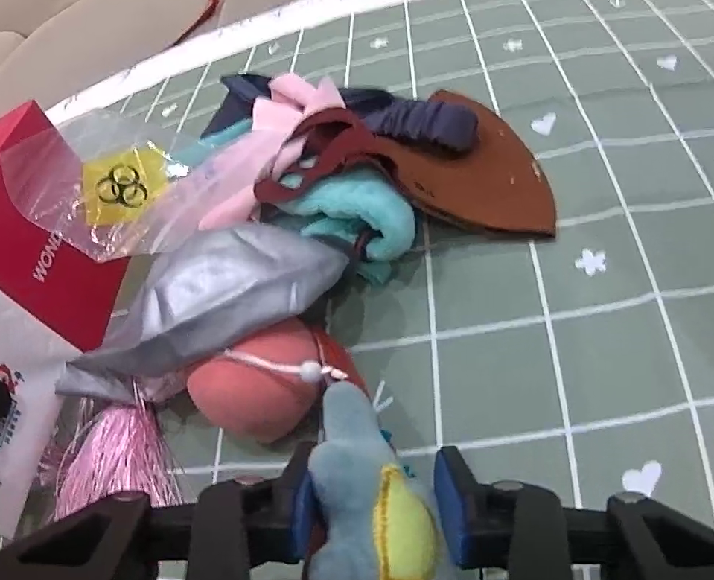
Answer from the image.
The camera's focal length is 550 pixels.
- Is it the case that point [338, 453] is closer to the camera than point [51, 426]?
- Yep
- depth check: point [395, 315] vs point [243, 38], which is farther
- Of point [395, 315] and point [243, 38], the more distant from the viewpoint is point [243, 38].
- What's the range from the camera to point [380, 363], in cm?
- Point [380, 363] is at a depth of 23.1 cm.
